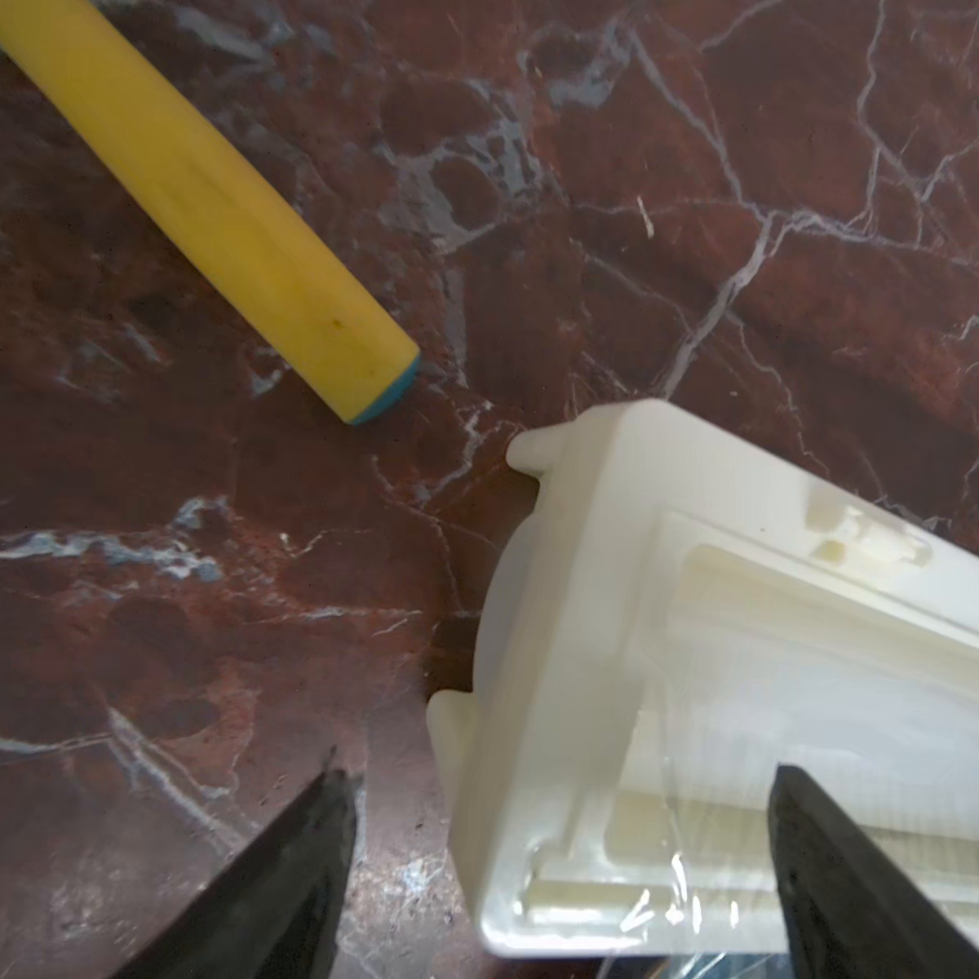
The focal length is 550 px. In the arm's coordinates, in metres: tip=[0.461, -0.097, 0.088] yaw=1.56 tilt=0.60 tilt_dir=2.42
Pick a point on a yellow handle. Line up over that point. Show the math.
Yellow handle: pixel (217, 209)
Spot straight below the gripper: (560, 796)
Error right in the picture ~ -0.055 m
Error up in the picture ~ 0.103 m
Picture right, in the arm's axes = (cos(yaw), sin(yaw)) = (cos(1.56), sin(1.56)) = (0.011, 1.000)
Picture up, in the arm's axes = (-sin(yaw), cos(yaw)) = (-1.000, 0.011)
Move = error right * picture right + error up * picture up = -0.055 * (0.011, 1.000) + 0.103 * (-1.000, 0.011) = (-0.104, -0.054) m
New position = tip + move = (0.461, -0.097) + (-0.104, -0.054) = (0.357, -0.151) m
Distance to move = sqrt((-0.104)**2 + (-0.054)**2) = 0.117 m
Already lined up (within 0.02 m)? 0.117 >= 0.02, so no
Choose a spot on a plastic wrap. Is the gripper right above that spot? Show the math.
Plastic wrap: pixel (625, 675)
Spot straight below the gripper: (560, 796)
Error right in the picture ~ 0.011 m
Error up in the picture ~ 0.019 m
Picture right, in the arm's axes = (cos(yaw), sin(yaw)) = (cos(1.56), sin(1.56)) = (0.011, 1.000)
Picture up, in the arm's axes = (-sin(yaw), cos(yaw)) = (-1.000, 0.011)
Move = error right * picture right + error up * picture up = 0.011 * (0.011, 1.000) + 0.019 * (-1.000, 0.011) = (-0.019, 0.011) m
New position = tip + move = (0.461, -0.097) + (-0.019, 0.011) = (0.442, -0.086) m
Distance to move = sqrt((-0.019)**2 + 0.011**2) = 0.022 m
Lined up (within 0.02 m)? 0.022 >= 0.02, so no
